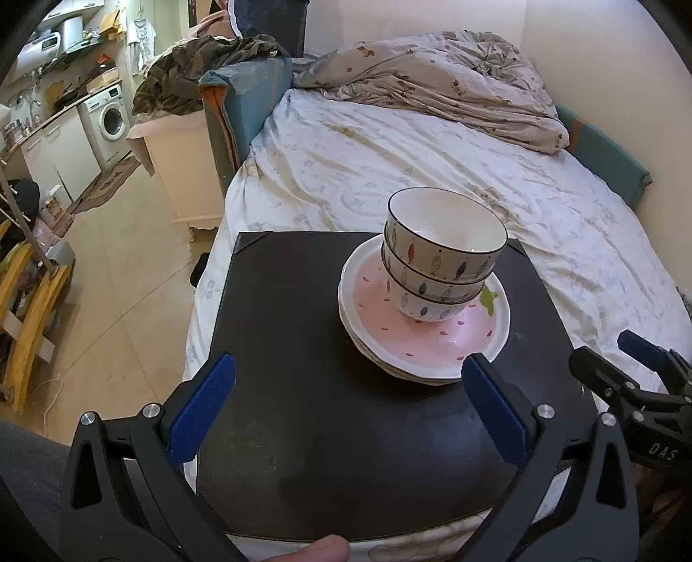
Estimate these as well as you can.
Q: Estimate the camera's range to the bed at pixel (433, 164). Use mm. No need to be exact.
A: 559
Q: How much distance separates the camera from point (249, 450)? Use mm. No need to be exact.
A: 203
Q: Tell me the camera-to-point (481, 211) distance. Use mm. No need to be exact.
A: 236
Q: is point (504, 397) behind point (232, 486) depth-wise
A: no
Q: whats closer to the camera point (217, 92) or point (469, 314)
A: point (469, 314)
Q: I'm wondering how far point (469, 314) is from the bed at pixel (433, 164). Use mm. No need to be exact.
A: 409
